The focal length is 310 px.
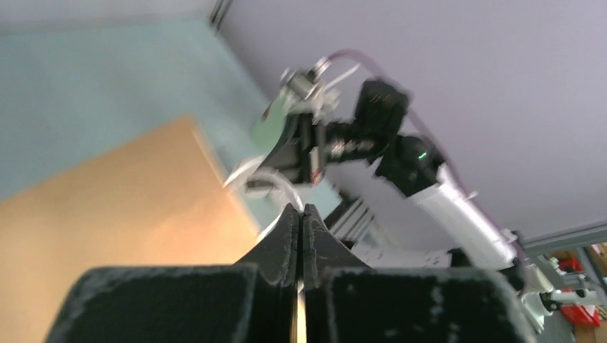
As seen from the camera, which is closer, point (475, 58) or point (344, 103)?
point (475, 58)

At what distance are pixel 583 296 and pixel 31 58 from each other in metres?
1.42

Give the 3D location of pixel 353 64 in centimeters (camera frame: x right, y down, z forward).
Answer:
(12.7, -28.2, 80.0)

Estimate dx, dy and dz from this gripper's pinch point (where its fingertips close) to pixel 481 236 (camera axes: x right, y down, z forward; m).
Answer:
(0.256, 0.074, 0.292)

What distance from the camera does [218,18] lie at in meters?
0.97

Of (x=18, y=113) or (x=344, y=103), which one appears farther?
(x=344, y=103)

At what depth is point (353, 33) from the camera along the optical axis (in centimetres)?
76.5

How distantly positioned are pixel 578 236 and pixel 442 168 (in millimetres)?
514

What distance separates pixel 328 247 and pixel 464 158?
76.3 centimetres

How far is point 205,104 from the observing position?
0.78 meters

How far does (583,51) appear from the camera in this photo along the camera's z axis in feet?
1.81

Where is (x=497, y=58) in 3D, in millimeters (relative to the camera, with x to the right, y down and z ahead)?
(395, -235, 627)

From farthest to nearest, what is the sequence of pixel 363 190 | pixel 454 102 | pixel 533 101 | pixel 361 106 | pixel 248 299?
pixel 363 190 > pixel 454 102 > pixel 533 101 > pixel 361 106 > pixel 248 299

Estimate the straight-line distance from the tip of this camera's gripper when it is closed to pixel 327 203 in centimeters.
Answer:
74.4

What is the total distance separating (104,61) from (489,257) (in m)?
0.84

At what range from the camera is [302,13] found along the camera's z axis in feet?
2.68

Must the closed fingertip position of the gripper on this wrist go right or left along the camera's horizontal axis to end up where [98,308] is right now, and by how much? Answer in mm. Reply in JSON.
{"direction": "left", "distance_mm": 19}

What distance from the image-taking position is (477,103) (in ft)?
2.23

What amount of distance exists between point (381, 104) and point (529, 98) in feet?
1.45

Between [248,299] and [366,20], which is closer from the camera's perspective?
[248,299]

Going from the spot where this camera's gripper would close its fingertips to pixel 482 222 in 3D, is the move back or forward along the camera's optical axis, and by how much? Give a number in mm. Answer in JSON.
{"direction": "forward", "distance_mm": 290}

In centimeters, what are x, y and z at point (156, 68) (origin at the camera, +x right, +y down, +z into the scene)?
(-36.1, -25.3, 74.2)

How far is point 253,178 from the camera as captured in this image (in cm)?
40.6

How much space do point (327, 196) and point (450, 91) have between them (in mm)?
419

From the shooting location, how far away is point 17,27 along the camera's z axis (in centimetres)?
59.8

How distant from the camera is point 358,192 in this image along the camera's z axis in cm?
97.4

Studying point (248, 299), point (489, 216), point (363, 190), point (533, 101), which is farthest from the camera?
point (363, 190)
